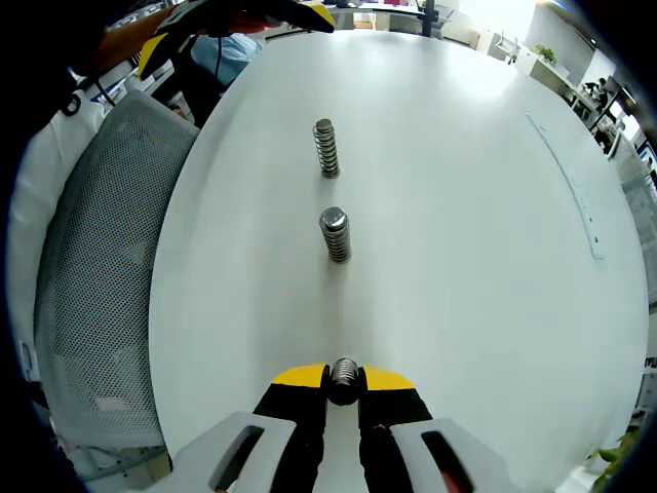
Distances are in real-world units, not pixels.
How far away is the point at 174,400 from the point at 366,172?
289mm

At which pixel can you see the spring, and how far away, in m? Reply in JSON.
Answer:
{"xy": [337, 247], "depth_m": 0.132}

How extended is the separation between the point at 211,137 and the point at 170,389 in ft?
1.003

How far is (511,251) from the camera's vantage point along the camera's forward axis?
155 millimetres

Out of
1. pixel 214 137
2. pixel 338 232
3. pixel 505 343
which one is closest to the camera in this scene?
pixel 338 232

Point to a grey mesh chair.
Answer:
(92, 257)

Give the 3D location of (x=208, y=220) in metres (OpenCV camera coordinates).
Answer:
(-0.125, -0.041, 0.183)

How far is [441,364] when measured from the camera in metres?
0.135

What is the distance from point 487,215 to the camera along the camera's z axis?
0.544 feet

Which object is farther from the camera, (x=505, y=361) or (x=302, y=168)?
(x=302, y=168)

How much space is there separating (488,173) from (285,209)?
0.213 m

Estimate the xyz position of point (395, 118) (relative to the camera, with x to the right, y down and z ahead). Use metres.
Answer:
(0.068, -0.166, 0.206)

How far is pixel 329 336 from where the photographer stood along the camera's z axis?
0.148 metres

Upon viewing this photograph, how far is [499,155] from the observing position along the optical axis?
0.614 ft

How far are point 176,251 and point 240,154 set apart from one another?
12.5 centimetres

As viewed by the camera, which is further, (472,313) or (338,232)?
(472,313)

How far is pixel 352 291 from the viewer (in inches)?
6.13

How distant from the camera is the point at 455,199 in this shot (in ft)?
0.564

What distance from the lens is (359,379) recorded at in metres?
0.098
